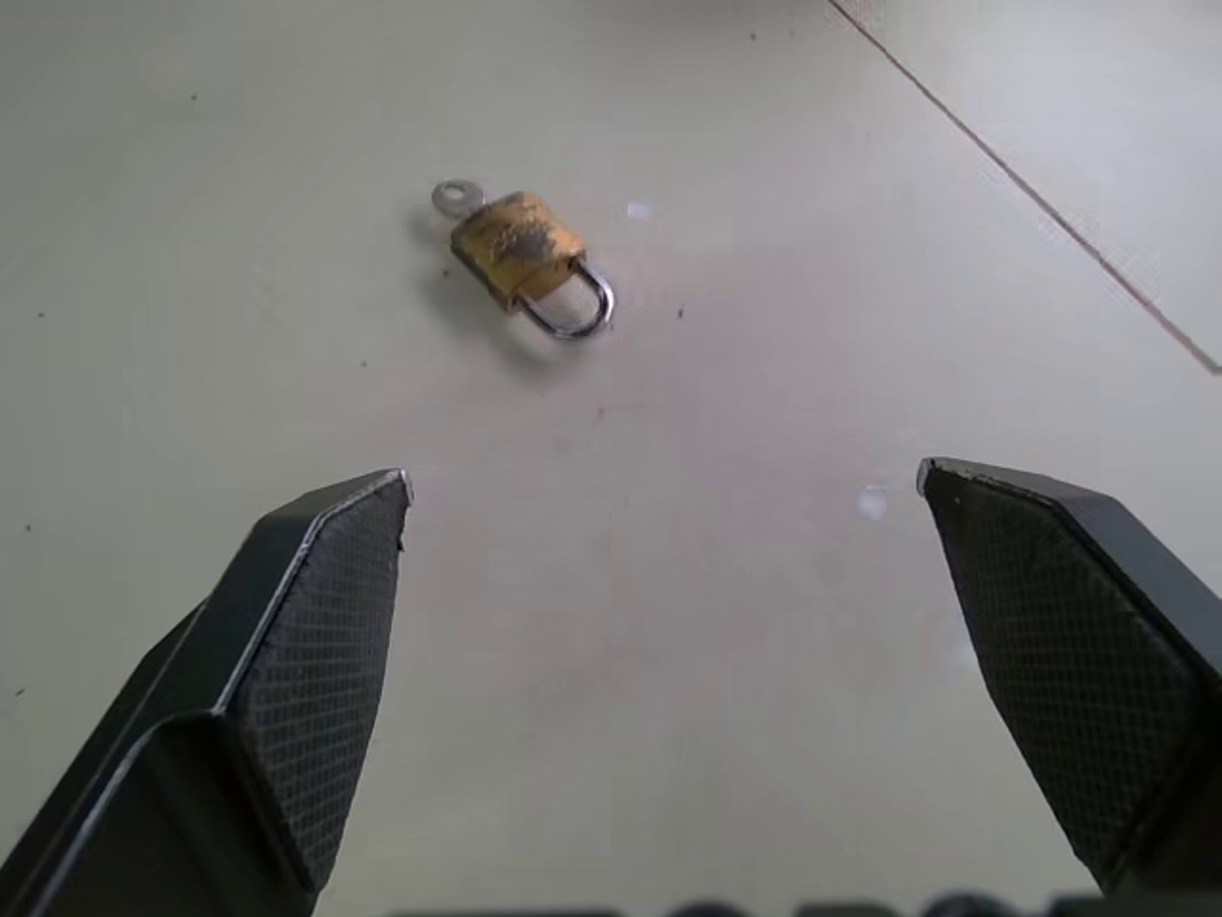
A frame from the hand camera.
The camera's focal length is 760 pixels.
width of the brass padlock near (510, 239)?

around 1.0 inches

